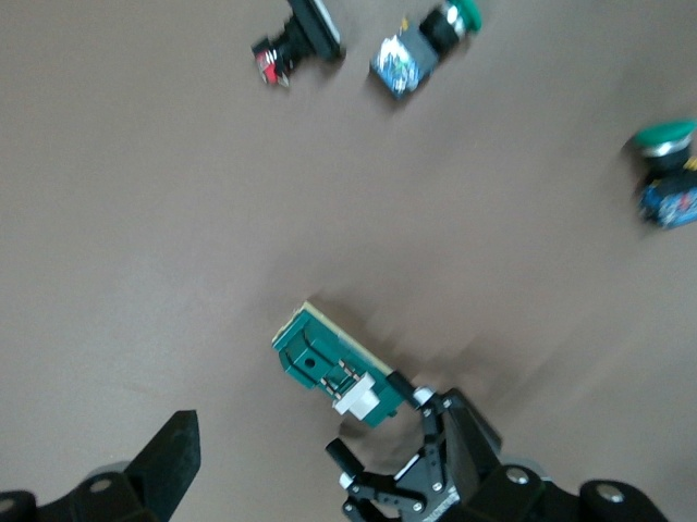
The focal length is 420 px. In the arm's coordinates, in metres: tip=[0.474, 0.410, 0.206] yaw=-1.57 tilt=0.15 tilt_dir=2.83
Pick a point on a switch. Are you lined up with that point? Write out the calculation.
Switch: pixel (327, 369)
Going straight down, the gripper lands at: (347, 270)
Error right in the picture ≈ -0.014 m
Error up in the picture ≈ -0.069 m
Picture right, in the arm's axes = (cos(yaw), sin(yaw)) = (cos(-1.57), sin(-1.57)) = (0.001, -1.000)
Picture up, in the arm's axes = (-sin(yaw), cos(yaw)) = (1.000, 0.001)
Move = error right × picture right + error up × picture up = -0.014 × (0.001, -1.000) + (-0.069) × (1.000, 0.001) = (-0.069, 0.014) m
New position = tip + move = (0.474, 0.410) + (-0.069, 0.014) = (0.405, 0.424) m
Length of the move = √((-0.069)² + 0.014²) = 0.070 m
Lined up (within 0.02 m)? 0.070 ≥ 0.02, so no
